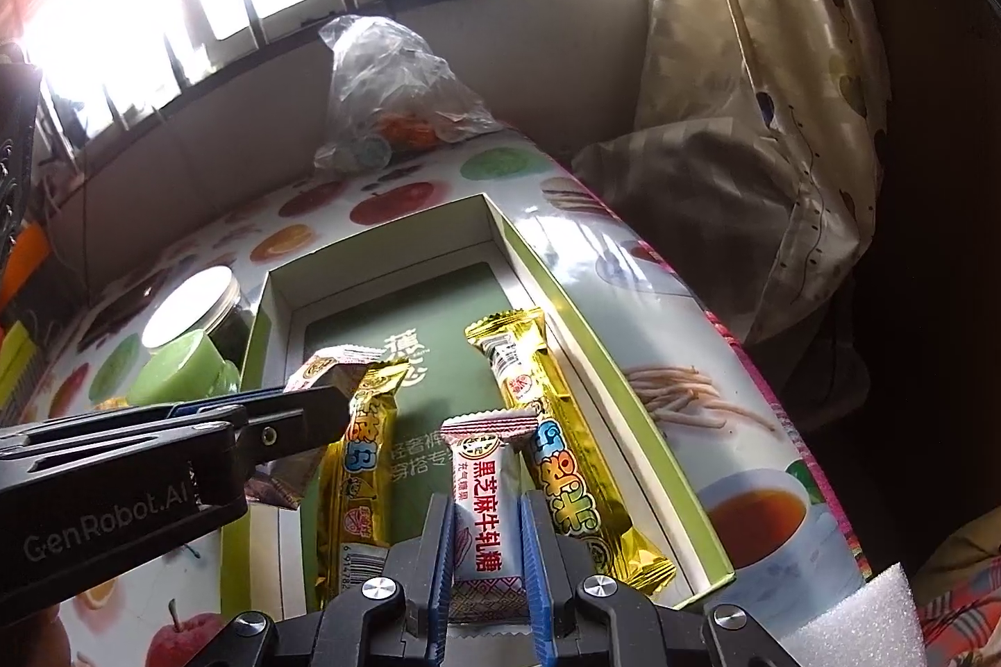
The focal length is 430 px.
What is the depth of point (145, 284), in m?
0.42
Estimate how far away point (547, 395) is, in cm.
15.2
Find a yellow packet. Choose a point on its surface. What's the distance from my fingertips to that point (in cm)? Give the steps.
Where the fingertips would meet: at (485, 511), depth ≈ 12.9 cm
Yellow packet: at (566, 465), depth ≈ 13.2 cm
Ahead = object depth - fingertip depth = 13.2 - 12.9 = 0.3 cm
Right of the fingertips ≈ 2.6 cm
Down from the fingertips ≈ -1.4 cm
Total distance = √(ahead² + right² + down²) = √(0.3² + 2.6² + (-1.4)²) = 3.0 cm
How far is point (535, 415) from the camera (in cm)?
14.5
